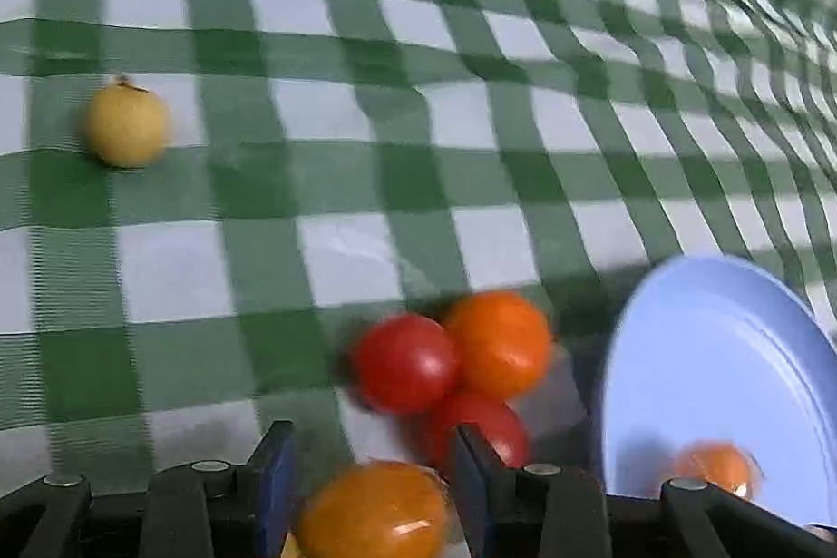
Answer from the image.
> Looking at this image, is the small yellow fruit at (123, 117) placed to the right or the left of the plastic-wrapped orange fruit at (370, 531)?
left
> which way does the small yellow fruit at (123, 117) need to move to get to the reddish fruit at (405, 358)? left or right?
right
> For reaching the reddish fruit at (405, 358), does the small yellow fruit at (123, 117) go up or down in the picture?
down
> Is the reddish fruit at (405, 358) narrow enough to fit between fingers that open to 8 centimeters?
Yes.
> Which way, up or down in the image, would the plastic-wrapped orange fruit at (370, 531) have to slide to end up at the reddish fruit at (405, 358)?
up
